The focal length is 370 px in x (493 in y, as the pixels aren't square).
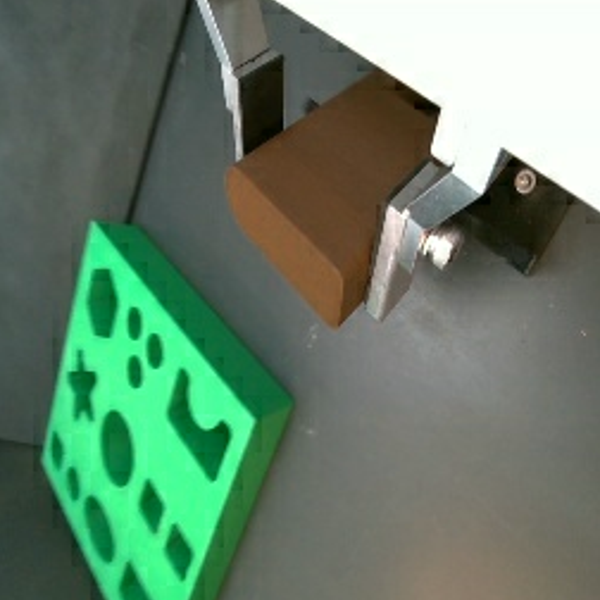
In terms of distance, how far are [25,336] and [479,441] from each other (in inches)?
18.06

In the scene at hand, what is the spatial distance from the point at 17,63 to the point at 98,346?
0.20 metres

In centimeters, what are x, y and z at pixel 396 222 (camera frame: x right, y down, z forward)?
(2.7, -1.6, 10.6)

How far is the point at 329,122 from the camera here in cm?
15.8

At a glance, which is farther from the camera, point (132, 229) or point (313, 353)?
point (132, 229)

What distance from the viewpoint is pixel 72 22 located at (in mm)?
322

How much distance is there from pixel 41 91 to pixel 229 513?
327 mm

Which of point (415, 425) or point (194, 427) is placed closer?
point (415, 425)

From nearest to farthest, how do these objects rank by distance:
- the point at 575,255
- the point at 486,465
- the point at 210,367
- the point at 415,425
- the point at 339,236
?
the point at 339,236
the point at 575,255
the point at 486,465
the point at 415,425
the point at 210,367

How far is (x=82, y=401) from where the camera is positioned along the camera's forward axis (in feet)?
1.24

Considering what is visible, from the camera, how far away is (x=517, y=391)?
0.689 ft

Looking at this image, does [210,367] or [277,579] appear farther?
[277,579]

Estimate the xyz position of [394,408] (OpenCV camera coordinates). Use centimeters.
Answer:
(6.2, 5.4, 24.8)

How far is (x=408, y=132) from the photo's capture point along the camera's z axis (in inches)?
6.13

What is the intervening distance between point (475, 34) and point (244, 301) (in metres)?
0.26

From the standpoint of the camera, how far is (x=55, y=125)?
1.135 feet

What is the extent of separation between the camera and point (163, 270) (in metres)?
0.34

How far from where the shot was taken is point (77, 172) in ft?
1.19

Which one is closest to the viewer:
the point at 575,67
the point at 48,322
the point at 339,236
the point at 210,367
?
the point at 575,67

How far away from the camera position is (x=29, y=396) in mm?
436

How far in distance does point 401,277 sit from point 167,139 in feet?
1.02

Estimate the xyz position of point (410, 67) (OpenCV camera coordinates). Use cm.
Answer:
(2.3, -3.6, 7.7)

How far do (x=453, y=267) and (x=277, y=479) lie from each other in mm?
181
